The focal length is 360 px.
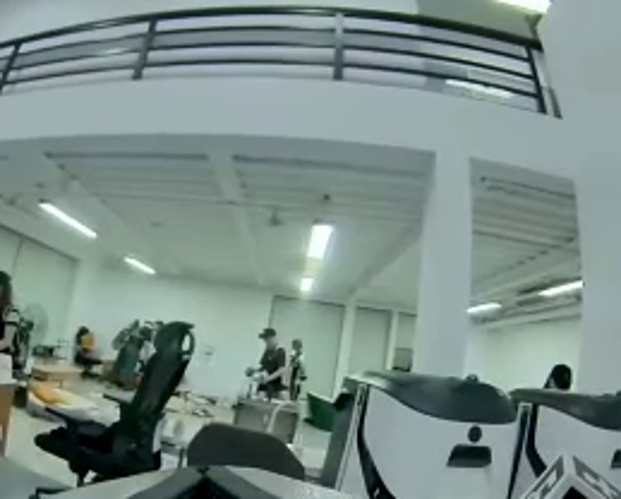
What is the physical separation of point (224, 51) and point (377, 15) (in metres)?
1.331

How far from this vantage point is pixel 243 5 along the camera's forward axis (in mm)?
3175

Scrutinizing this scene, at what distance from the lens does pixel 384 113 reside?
245.9cm

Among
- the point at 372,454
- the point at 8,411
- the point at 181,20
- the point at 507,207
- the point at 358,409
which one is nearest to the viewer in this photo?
the point at 372,454

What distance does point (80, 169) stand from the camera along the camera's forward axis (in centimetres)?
348.1

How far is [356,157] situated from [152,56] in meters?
2.000

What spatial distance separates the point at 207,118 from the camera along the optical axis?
2438 millimetres

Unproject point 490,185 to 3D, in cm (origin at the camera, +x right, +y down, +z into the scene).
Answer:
(159.0, -56.4, 322.7)

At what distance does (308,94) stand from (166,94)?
104.1cm

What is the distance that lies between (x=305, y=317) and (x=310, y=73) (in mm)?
4811

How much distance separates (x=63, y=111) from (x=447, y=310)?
3.188m

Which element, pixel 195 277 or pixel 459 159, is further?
pixel 195 277

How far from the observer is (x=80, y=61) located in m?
2.881

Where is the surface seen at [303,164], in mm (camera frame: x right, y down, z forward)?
(-50, -755, 3259)

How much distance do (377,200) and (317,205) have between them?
2.118 feet

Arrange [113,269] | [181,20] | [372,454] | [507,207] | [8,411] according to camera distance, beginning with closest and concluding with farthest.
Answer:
[372,454] → [8,411] → [181,20] → [507,207] → [113,269]

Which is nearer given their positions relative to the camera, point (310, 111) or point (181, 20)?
point (310, 111)

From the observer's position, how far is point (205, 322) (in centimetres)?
646.0

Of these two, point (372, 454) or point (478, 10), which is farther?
point (478, 10)

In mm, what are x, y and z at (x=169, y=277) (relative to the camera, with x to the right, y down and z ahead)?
(-2731, 521, 6704)

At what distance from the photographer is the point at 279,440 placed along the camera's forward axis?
1.176 m

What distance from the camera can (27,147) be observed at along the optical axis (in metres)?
2.590

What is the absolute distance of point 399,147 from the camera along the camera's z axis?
2.405m
